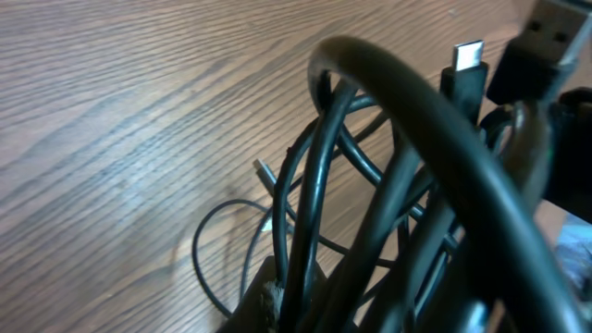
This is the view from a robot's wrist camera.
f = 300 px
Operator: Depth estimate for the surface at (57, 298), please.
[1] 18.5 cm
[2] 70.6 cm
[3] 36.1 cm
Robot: 1
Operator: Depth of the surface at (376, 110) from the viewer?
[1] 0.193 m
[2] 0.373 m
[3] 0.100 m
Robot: 2
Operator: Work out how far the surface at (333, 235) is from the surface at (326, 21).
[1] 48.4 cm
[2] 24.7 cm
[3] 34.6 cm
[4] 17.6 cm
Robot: 2
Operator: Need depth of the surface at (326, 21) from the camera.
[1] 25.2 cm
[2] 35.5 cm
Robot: 2
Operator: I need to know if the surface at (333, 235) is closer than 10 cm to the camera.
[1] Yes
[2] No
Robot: 2
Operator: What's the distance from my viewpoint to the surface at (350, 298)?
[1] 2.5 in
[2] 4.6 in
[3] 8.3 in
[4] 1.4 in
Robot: 1
